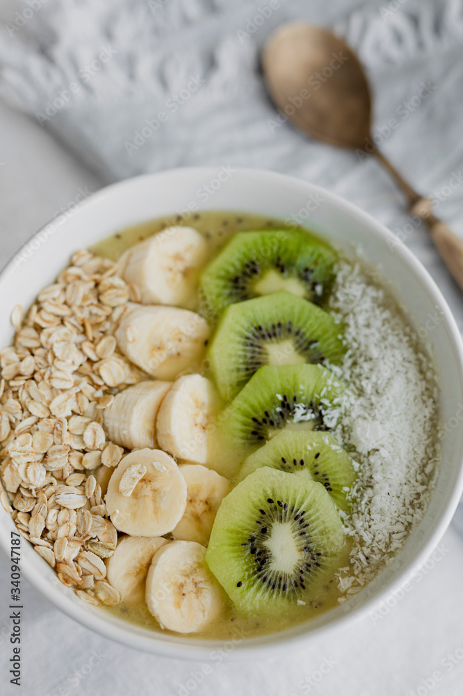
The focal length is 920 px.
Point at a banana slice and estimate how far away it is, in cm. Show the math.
Location: (183, 588)
Opposite edges: (172, 541), (193, 632)
Apparent size = √((193 − 172)² + (632 − 541)²) = 93 px
Actual size ≈ 2.8 cm
Distance from the camera = focal length × actual size ÷ apparent size = 920 × 2.8 ÷ 93 = 27.7 cm
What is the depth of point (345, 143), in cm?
36.5
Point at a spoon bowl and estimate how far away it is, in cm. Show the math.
Location: (319, 85)
Opposite edges: (279, 30), (363, 149)
Apparent size = √((363 − 279)² + (149 − 30)²) = 146 px
Actual size ≈ 5.8 cm
Distance from the camera = focal length × actual size ÷ apparent size = 920 × 5.8 ÷ 146 = 36.5 cm
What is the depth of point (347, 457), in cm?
28.6
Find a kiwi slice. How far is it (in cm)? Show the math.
Location: (274, 541)
Opposite edges: (243, 612), (303, 479)
Apparent size = √((303 − 243)² + (612 − 479)²) = 146 px
Actual size ≈ 4.4 cm
Distance from the camera = focal length × actual size ÷ apparent size = 920 × 4.4 ÷ 146 = 27.7 cm
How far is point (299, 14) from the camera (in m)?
0.377
